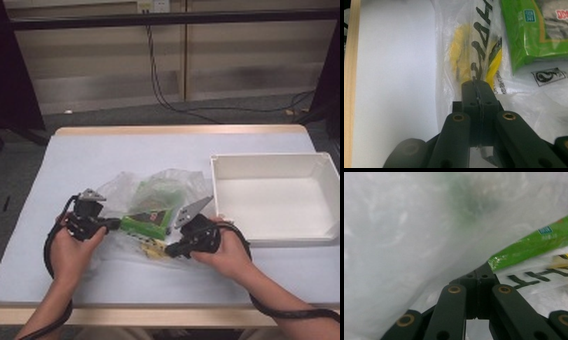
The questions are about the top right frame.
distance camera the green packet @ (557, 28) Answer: 10.7 centimeters
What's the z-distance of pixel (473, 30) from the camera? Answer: 12.6 centimeters
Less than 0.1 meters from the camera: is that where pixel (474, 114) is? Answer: Yes
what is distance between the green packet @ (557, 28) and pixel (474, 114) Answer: 9.0 centimeters
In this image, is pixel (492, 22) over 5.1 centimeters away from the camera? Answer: Yes
